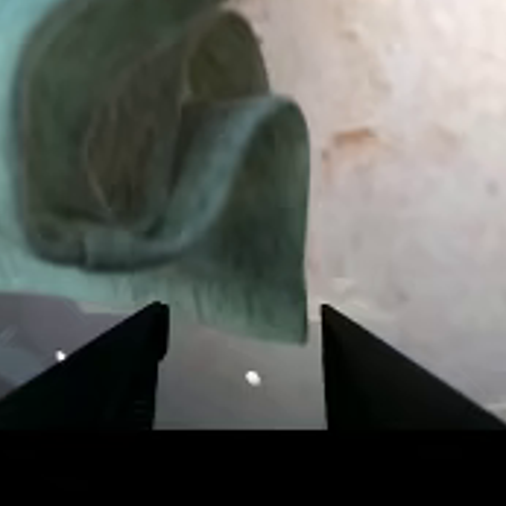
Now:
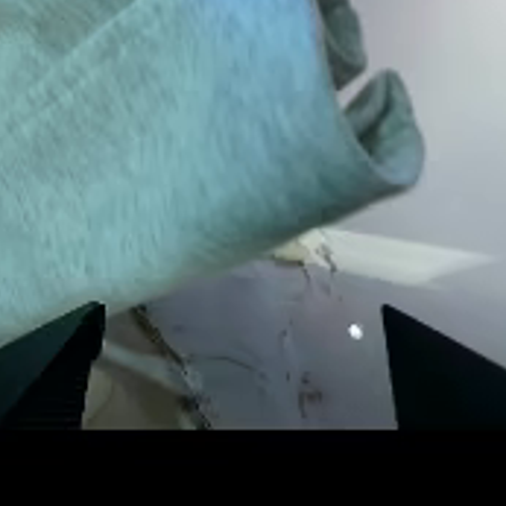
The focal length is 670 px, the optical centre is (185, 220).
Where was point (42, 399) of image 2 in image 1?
on the gripper
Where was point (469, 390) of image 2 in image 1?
on the gripper
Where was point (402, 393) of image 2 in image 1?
on the gripper
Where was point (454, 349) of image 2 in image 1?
on the gripper
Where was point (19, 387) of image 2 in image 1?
on the gripper
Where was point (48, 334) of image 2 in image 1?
on the gripper
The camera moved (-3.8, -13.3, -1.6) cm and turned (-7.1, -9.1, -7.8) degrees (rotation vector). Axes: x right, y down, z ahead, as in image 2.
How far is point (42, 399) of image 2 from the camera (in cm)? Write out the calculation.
Match in image 1: it moves with the camera, so can't triangulate
Depth by eye: about 13.0 cm
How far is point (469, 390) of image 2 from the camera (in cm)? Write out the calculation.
Match in image 1: it moves with the camera, so can't triangulate
Depth by eye: about 11.8 cm
